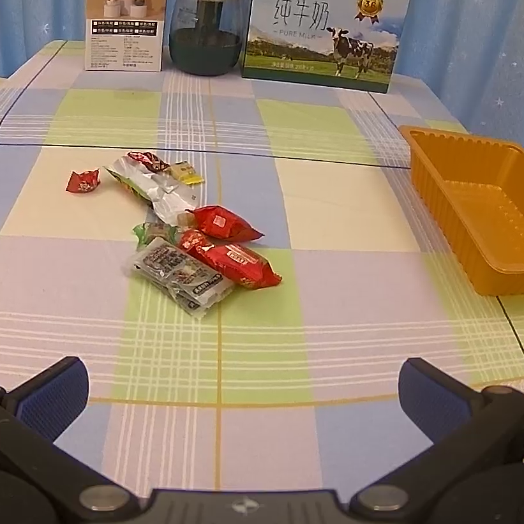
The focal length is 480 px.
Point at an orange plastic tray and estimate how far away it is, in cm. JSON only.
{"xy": [510, 223], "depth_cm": 56.1}
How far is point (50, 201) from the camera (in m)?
0.476
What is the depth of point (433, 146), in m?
0.584
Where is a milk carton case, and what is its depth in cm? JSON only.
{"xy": [325, 24], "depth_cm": 73.8}
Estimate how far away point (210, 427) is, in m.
0.314
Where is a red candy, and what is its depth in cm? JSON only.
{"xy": [219, 223], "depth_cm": 44.5}
